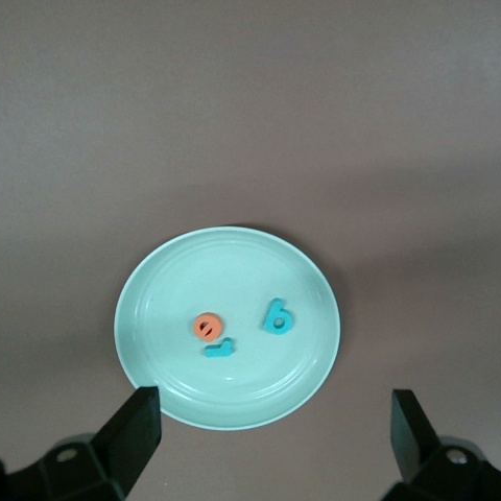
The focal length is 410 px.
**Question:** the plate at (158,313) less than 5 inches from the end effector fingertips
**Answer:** no

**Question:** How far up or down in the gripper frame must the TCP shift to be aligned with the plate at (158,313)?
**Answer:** down 0.8 inches

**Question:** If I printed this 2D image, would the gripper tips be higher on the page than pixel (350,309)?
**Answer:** no

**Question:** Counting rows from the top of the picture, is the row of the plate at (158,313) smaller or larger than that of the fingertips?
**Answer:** smaller

